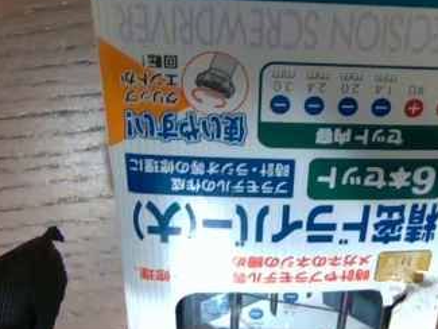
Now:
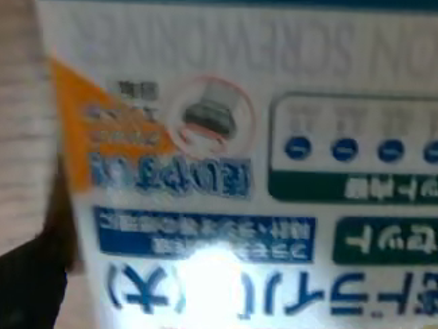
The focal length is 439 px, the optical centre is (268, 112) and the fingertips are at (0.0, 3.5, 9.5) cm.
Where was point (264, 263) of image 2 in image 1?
[255, 197]
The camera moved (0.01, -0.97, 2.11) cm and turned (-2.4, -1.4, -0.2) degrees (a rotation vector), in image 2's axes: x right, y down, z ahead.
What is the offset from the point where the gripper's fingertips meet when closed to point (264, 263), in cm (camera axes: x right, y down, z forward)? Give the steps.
Match in image 1: (255, 197)
Lens distortion: small
Without the rotation = (255, 197) rotated by (2.4, 1.4, 0.2) degrees = (266, 178)
Disparity in y = 178 − 263 = -85 px
Pixels from centre = 178 − 112 = 66 px
Depth = (focal length × move down − pixels from centre × move ahead) ÷ disparity = (439 × (-0.97) − 66 × 2.11) ÷ (-85) = (-425.83 − 139.26) ÷ (-85) = -565.09 ÷ (-85) = 6.6 cm
Right of the camera = (x − centre x) × depth ÷ focal length = (264 − 268) × 6.6 ÷ 439 = -0.1 cm
Down from the camera = (y − centre y) × depth ÷ focal length = (263 − 112) × 6.6 ÷ 439 = 2.3 cm
Offset = (right, down, depth) − fingertips = (-0.1, 2.3, 6.6) − (0.0, 3.5, 9.5) = (-0.1, -1.2, -2.9) cm
Between the fingers? no
